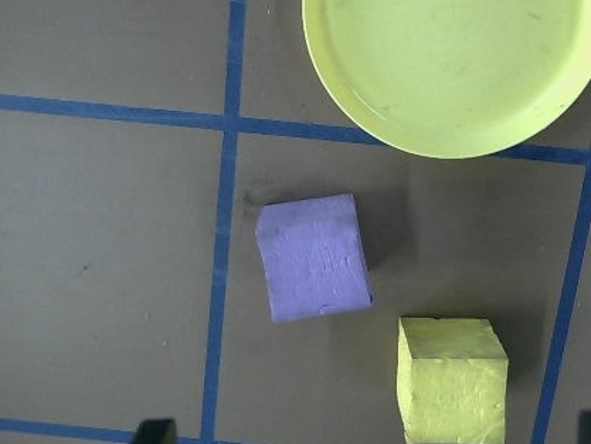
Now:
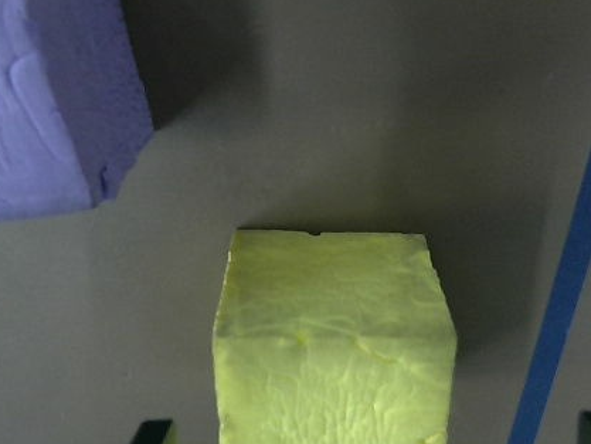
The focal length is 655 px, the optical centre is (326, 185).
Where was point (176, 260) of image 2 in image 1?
[370, 332]
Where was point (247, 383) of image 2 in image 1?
[423, 379]
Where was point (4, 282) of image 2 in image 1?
[288, 343]
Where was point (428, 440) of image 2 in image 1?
[497, 405]
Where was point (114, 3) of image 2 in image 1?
[356, 220]
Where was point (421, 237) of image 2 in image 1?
[487, 320]
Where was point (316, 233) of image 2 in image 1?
[438, 318]
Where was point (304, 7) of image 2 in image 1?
[434, 220]
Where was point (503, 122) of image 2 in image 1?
[523, 267]
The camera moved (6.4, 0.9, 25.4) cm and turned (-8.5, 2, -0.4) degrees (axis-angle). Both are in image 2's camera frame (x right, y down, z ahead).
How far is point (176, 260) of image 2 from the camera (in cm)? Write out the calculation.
Same point in image 1: (370, 332)
Lens distortion: small
Without the rotation = (370, 332) rotated by (8.5, -2, 0.4) degrees = (346, 233)
Disparity in x = 346 - 176 = 170 px
Pixels from centre = 346 - 326 = 20 px
Depth = (focal length * move right - pixels from centre * move ahead) / disparity = (655 * 6.4 - 20 * 25.4) / 170 = (4192 - 508) / 170 = 3684 / 170 = 21.7 cm
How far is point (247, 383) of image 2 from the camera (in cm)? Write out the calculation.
Same point in image 1: (423, 379)
Lens distortion: small
Without the rotation = (423, 379) rotated by (8.5, -2, 0.4) degrees = (396, 277)
Disparity in x = 396 - 247 = 149 px
Pixels from centre = 396 - 326 = 70 px
Depth = (focal length * move right - pixels from centre * move ahead) / disparity = (655 * 6.4 - 70 * 25.4) / 149 = (4192 - 1778) / 149 = 2414 / 149 = 16.2 cm
